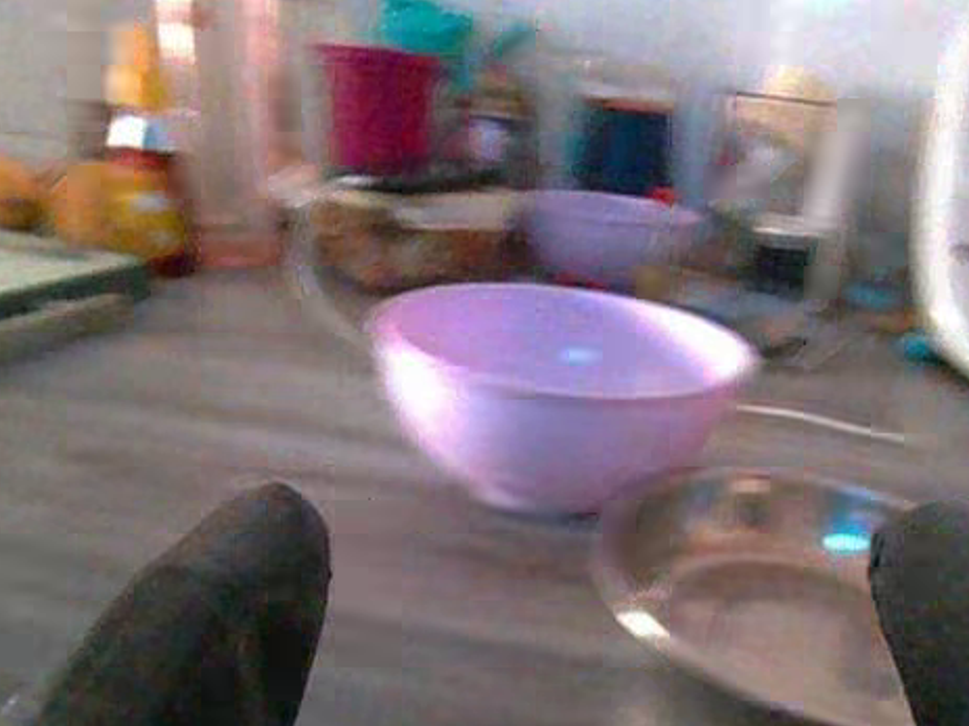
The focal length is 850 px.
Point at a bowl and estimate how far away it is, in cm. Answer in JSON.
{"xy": [551, 396], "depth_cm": 27.2}
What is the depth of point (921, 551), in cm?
9.0
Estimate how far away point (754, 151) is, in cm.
63.0
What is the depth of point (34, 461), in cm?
34.5
